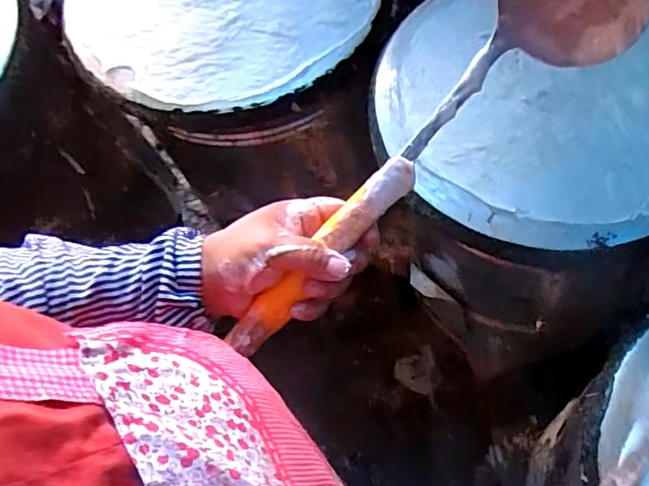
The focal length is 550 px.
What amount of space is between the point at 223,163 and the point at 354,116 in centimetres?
21.9

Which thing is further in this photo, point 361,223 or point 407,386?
point 407,386

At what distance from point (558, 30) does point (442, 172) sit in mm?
197

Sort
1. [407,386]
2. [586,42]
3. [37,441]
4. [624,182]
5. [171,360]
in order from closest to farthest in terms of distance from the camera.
1. [37,441]
2. [171,360]
3. [586,42]
4. [624,182]
5. [407,386]

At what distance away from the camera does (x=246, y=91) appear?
65.4 cm

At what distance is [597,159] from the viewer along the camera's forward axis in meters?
0.53

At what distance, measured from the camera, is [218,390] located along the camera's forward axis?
26.3 cm

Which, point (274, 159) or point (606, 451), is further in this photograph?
point (274, 159)

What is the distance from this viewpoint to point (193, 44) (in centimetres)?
68.3

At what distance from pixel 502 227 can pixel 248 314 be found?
0.858 ft

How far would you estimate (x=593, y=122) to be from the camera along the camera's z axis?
21.33 inches

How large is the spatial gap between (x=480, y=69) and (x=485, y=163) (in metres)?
0.18

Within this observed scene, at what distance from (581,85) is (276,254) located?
38.9cm

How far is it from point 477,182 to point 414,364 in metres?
0.85

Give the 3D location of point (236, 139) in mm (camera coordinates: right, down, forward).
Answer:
(-100, -120, 721)

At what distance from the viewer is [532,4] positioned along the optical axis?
368 mm

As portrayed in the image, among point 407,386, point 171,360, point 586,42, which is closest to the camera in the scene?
point 171,360

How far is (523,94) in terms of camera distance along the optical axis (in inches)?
22.04

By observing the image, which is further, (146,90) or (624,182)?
(146,90)

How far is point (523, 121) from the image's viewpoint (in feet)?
1.80

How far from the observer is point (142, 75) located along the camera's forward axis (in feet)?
2.23

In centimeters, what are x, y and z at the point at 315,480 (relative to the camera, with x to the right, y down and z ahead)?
(-0.4, 12.7, 28.1)

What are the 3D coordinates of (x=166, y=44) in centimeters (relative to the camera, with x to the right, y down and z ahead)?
(-16.9, -21.5, 69.2)
